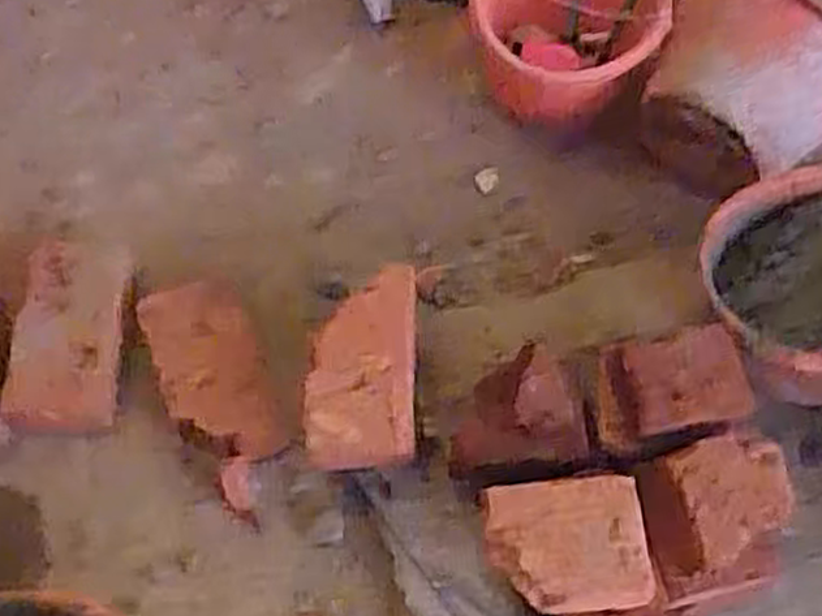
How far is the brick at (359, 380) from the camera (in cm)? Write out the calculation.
Edges: (387, 265), (383, 467)
Actual size ≈ 18.9 cm
Size in pixels = √((387 − 383)² + (467 − 265)²) = 202 px
Focal length ≈ 1010 px
Distance from the camera = focal length × actual size ÷ size in pixels = 1010 × 18.9 ÷ 202 = 94.5 cm
